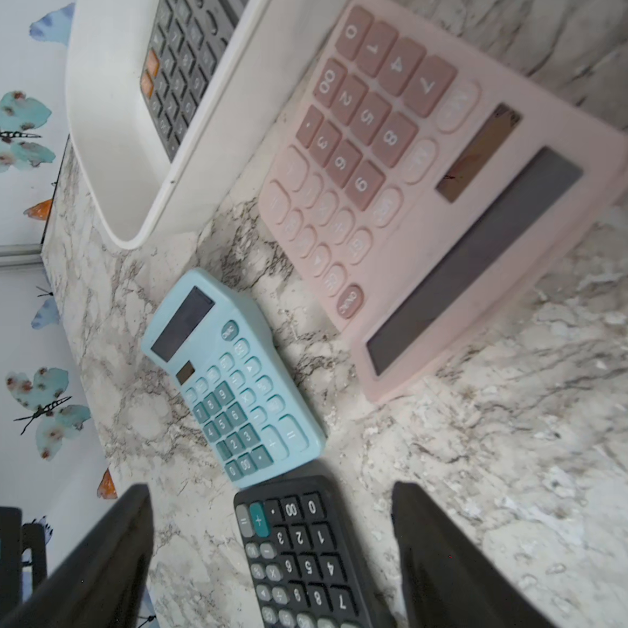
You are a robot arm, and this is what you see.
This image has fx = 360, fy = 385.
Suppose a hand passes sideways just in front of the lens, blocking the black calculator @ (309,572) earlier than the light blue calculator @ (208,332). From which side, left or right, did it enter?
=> right
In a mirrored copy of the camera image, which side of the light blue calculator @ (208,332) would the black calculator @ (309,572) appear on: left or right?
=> left
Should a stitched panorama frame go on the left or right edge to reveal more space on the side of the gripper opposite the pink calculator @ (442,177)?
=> left
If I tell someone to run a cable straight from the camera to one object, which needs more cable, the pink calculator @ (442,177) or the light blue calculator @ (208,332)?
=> the light blue calculator
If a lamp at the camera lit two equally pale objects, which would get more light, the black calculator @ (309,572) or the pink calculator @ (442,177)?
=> the pink calculator
